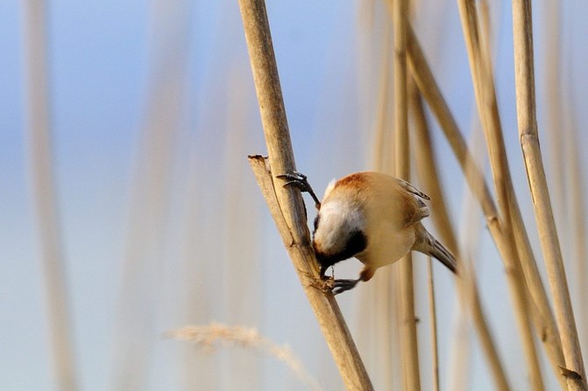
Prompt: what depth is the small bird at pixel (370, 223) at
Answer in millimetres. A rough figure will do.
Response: 480

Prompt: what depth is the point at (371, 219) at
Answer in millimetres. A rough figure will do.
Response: 480

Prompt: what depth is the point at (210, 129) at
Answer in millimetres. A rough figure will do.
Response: 667

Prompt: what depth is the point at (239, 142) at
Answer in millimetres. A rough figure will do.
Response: 679

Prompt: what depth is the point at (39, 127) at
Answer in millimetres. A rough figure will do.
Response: 577

